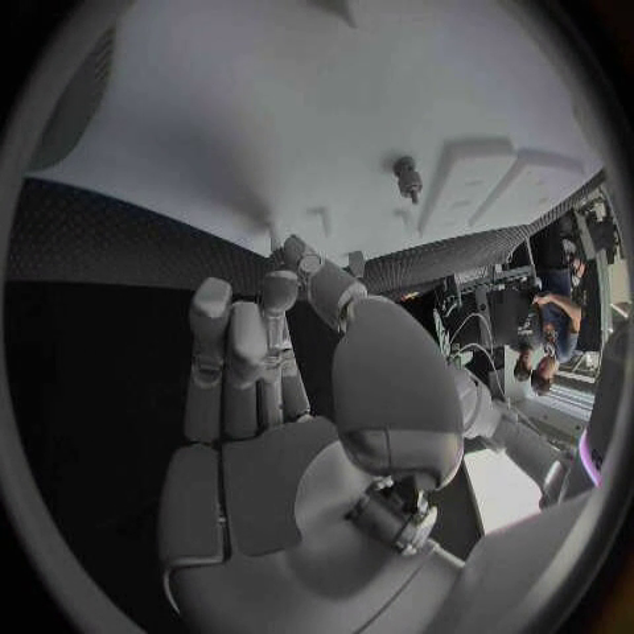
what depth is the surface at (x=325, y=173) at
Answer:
roughly 8.8 centimeters
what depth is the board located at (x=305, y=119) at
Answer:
roughly 5.6 centimeters
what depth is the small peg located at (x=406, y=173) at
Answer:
roughly 8.1 centimeters
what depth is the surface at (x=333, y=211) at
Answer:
roughly 12.7 centimeters
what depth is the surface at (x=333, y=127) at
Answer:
roughly 6.1 centimeters
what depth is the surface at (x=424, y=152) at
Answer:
roughly 7.2 centimeters
